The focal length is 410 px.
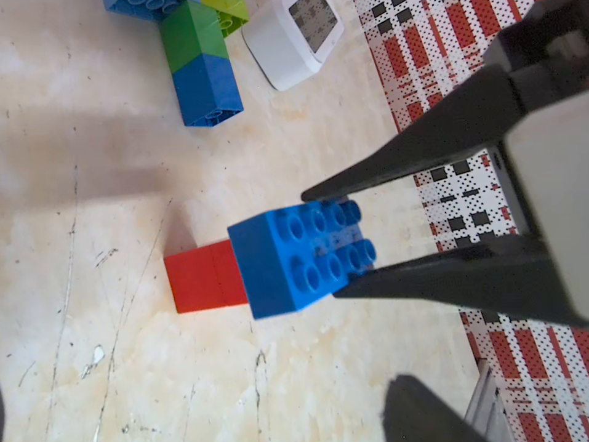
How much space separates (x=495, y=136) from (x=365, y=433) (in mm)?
314

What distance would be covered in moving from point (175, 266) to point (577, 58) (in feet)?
0.63

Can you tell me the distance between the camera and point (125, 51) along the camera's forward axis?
0.812 feet

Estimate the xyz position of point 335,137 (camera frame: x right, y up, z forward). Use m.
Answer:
(0.044, 0.093, 0.506)

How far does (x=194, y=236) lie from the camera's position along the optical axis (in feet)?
0.87

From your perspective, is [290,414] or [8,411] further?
[290,414]

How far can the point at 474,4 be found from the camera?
696 mm

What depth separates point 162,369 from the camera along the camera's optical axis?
22.4 centimetres

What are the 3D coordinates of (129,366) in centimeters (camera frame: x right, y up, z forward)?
(-8.4, -6.9, 20.7)

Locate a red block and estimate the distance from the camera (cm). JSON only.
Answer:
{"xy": [204, 276], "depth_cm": 23.2}

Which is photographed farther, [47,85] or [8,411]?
[47,85]

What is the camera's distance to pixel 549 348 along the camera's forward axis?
729mm

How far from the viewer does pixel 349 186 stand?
0.546ft

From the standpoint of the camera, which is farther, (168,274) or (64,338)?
(168,274)

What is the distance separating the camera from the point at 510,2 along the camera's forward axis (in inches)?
26.63

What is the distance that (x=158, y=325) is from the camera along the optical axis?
22.8 cm

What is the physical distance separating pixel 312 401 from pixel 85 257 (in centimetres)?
21.1

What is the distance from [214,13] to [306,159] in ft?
0.58
